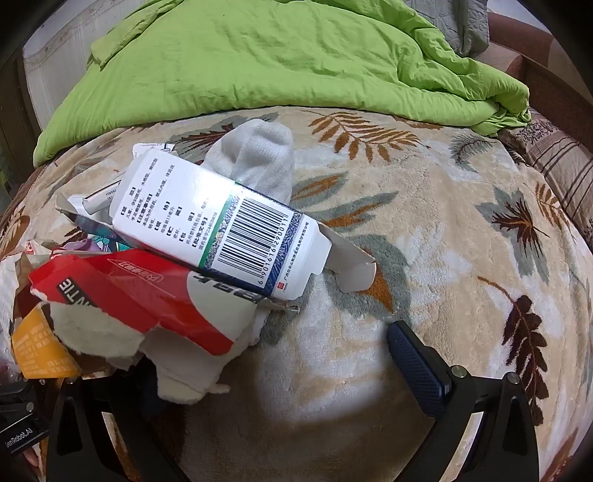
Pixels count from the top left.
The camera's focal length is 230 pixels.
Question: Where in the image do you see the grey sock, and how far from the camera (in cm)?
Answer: column 259, row 163, 11.3 cm

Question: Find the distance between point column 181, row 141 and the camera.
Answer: Around 24.1 cm.

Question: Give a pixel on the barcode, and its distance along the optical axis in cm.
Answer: column 252, row 238, 8.2 cm

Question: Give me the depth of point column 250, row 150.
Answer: Around 10.9 cm.

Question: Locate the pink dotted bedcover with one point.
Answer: Pink dotted bedcover not visible.

